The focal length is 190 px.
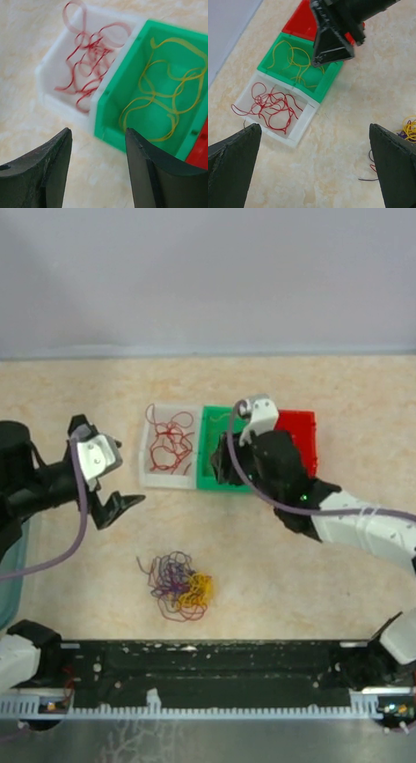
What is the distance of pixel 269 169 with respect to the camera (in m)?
0.46

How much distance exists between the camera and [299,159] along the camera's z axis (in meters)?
0.45

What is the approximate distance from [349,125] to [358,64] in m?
0.16

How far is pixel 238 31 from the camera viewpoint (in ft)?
2.22

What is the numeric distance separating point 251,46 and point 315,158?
428mm

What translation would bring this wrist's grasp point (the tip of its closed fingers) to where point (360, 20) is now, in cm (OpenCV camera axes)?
(6.4, -13.3, 10.3)

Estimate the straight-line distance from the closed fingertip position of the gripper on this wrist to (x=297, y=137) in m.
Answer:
0.29

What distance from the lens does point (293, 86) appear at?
42.5 centimetres

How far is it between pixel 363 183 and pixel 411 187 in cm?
33.4

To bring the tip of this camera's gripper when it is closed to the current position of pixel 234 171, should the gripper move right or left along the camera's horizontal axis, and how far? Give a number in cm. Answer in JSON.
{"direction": "left", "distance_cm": 4.4}

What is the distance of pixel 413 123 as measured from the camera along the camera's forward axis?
1.225ft

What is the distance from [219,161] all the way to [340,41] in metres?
0.23

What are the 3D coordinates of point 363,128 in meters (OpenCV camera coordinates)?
(0.117, 0.055, 0.423)

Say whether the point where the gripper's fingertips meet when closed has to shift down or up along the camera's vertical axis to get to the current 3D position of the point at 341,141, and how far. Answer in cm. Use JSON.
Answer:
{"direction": "down", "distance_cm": 6.6}

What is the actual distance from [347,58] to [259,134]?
0.20m

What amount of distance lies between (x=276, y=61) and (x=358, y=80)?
225mm

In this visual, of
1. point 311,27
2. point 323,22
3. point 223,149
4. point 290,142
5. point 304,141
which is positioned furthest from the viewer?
point 311,27

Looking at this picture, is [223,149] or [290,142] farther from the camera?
[290,142]

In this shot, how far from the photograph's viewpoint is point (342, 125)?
1.445ft

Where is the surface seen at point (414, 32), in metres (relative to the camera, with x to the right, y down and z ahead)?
(0.257, -0.180, 0.462)

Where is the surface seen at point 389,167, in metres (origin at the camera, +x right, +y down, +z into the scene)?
(0.045, 0.037, 0.107)

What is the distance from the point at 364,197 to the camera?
376 mm

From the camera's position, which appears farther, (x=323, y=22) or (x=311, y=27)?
(x=311, y=27)

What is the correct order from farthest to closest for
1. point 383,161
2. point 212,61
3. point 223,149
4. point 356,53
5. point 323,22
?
point 212,61
point 356,53
point 323,22
point 383,161
point 223,149

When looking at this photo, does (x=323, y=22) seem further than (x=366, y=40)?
No

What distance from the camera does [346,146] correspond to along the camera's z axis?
0.42 m

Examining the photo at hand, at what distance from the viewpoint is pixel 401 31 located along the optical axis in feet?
1.56
